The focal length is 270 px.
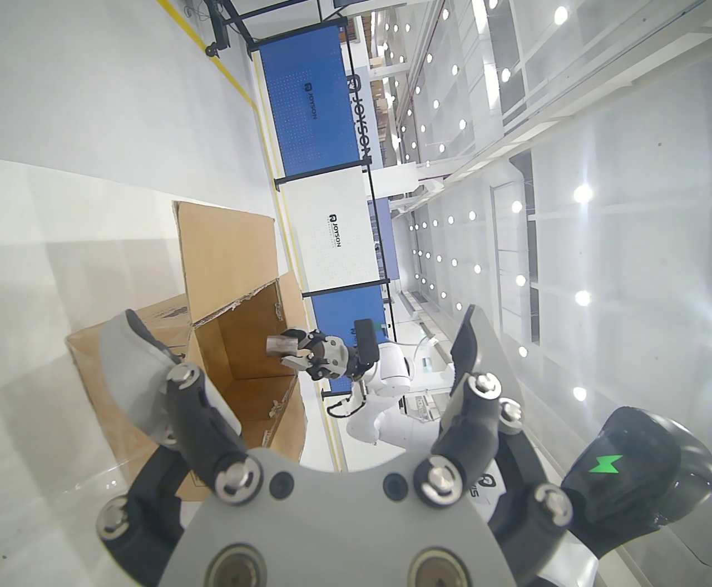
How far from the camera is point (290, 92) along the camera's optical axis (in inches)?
89.95

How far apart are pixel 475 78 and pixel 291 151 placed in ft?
14.311

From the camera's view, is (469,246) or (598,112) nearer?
(598,112)

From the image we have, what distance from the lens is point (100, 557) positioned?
0.252 meters

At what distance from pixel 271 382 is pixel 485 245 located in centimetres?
625.6

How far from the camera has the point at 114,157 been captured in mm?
976

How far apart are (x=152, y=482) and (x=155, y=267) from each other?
0.431m

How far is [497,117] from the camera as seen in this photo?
434.8cm

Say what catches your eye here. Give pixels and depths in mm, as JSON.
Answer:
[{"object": "open cardboard box", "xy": [228, 261], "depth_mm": 300}, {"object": "hollow metal cylinder", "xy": [276, 346], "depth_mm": 444}]

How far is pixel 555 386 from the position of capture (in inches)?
179.95

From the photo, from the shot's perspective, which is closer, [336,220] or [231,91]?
[231,91]

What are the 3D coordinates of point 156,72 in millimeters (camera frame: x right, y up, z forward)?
(-910, 1119, 1219)

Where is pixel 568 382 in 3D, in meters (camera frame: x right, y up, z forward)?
(3.827, -1.410, 4.268)

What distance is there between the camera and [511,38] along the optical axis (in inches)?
149.93

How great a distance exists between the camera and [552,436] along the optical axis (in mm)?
4566

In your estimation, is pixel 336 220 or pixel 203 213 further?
pixel 336 220

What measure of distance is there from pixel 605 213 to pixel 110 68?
476.4 cm

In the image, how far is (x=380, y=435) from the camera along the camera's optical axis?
2.161ft
